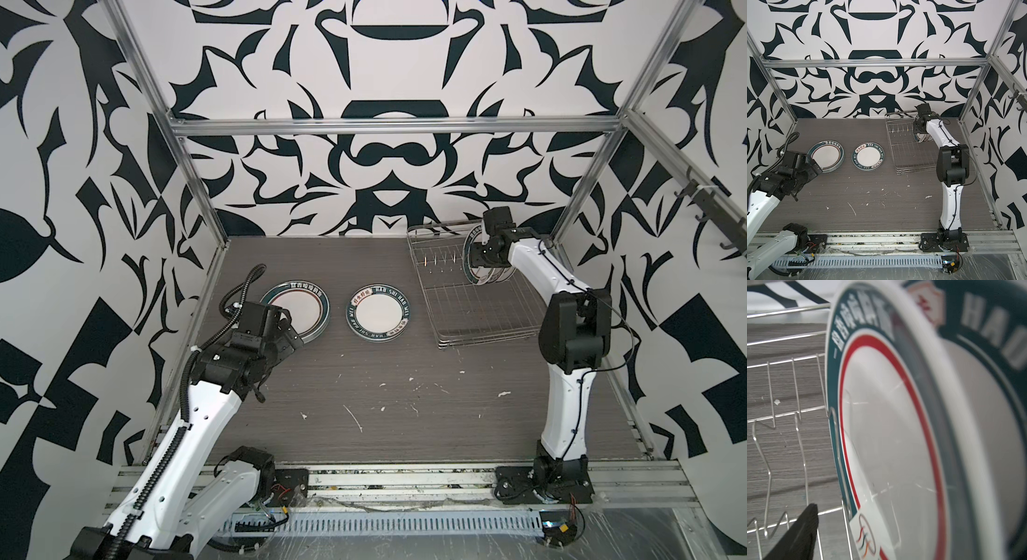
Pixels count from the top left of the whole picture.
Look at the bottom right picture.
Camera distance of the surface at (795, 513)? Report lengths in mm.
178 millimetres
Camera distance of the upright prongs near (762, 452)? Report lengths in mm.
178 millimetres
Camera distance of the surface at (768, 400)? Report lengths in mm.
187 millimetres
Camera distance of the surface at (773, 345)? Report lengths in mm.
199 millimetres
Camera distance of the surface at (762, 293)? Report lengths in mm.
198 millimetres
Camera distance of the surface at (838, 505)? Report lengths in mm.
191 millimetres
